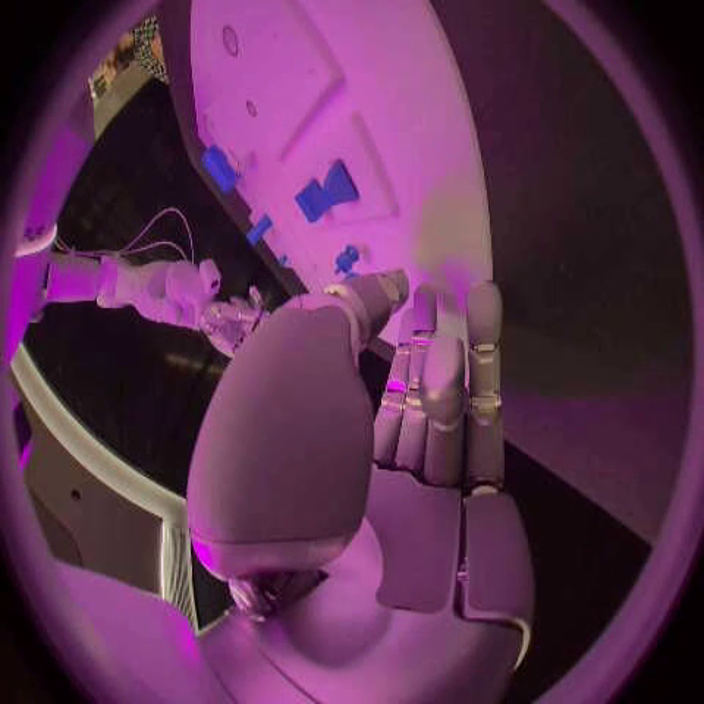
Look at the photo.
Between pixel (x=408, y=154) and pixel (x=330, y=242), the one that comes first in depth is pixel (x=408, y=154).
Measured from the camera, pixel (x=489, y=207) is 7.2 cm away.
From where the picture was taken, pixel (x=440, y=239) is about 10.1 cm away.
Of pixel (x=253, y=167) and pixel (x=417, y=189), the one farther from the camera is pixel (x=253, y=167).
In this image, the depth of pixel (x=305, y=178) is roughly 13.3 cm.
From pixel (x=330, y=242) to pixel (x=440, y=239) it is 11.9 cm.
